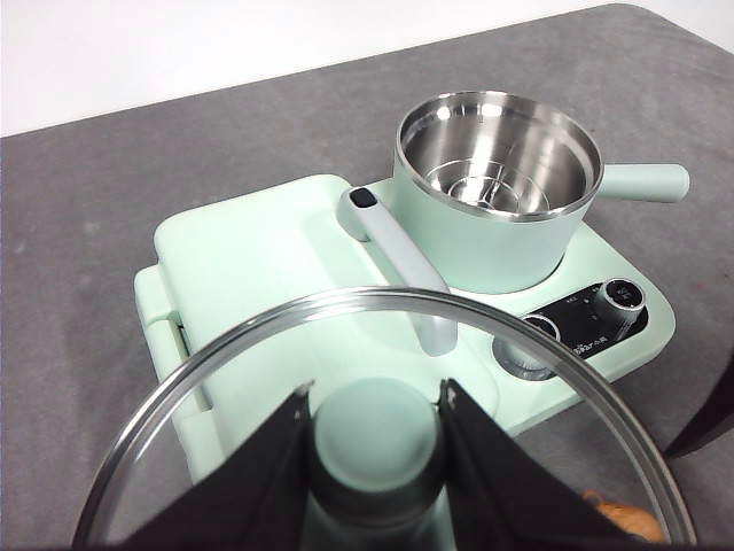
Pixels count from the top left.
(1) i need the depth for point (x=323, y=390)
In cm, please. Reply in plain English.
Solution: Estimated at 31.5 cm.
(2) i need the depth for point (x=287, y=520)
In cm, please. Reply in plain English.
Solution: Estimated at 9.9 cm.
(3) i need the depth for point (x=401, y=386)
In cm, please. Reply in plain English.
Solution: Estimated at 11.7 cm.
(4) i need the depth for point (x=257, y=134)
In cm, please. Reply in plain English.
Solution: Estimated at 62.6 cm.
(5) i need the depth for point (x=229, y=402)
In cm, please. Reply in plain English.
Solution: Estimated at 31.2 cm.
